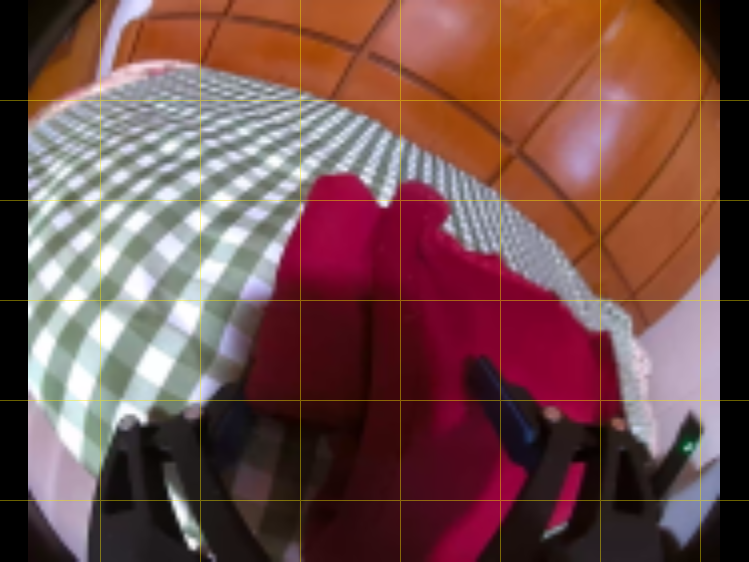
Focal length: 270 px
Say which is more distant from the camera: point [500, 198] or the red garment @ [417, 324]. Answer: I think point [500, 198].
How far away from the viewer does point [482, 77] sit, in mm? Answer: Depth: 368 mm.
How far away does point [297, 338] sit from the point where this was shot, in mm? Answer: About 99 mm.
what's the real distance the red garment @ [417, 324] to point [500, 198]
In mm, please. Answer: roughly 529 mm
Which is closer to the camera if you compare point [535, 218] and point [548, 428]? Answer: Point [548, 428] is closer.
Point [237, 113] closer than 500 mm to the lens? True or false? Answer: True.
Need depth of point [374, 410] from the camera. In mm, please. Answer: I'd say 92 mm.
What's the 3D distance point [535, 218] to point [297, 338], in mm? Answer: It's about 660 mm.
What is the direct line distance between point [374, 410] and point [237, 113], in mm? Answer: Estimated: 348 mm.
